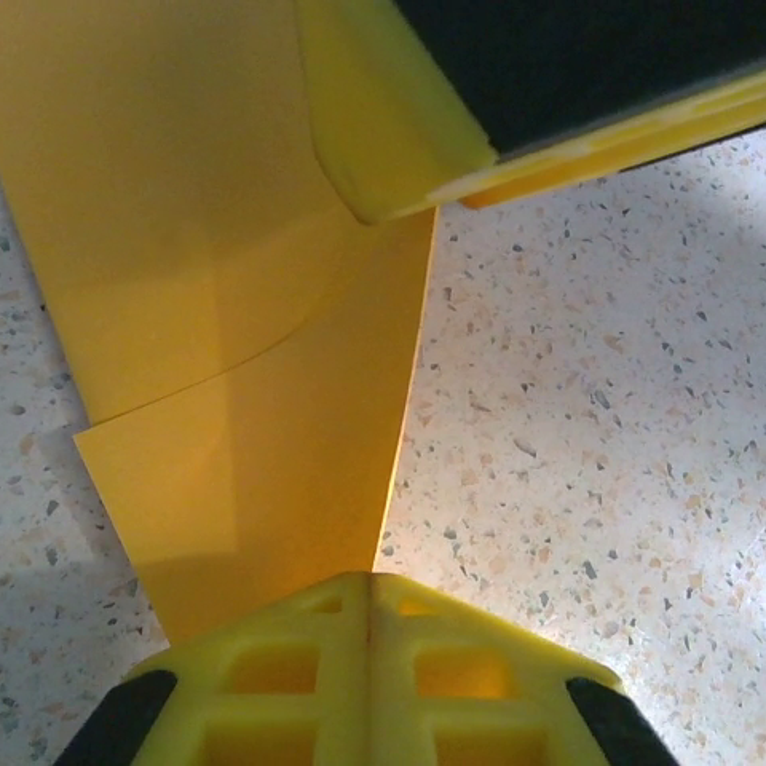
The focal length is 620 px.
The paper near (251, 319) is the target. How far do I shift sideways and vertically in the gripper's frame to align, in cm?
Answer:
left by 2.4 cm / up by 2.7 cm
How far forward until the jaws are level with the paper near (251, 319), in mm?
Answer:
~51 mm
